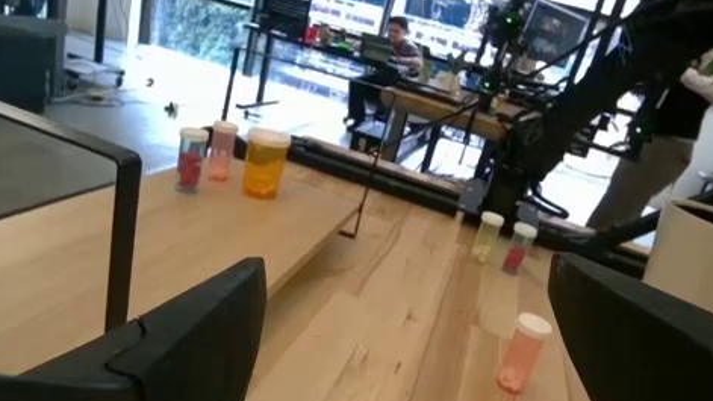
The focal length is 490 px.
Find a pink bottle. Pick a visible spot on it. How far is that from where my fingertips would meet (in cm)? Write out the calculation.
Where the fingertips would meet: pixel (407, 278), depth: about 11.0 cm
Pink bottle: pixel (530, 333), depth: about 38.0 cm
Ahead = object depth - fingertip depth = 38.0 - 11.0 = 27.0 cm
Right of the fingertips: about 12.1 cm
Down from the fingertips: about 9.0 cm
Total distance = sqrt(ahead^2 + right^2 + down^2) = sqrt(27.0^2 + 12.1^2 + 9.0^2) = 30.9 cm
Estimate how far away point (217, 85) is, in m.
3.902
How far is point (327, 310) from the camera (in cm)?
43.5
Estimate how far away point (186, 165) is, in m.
0.493
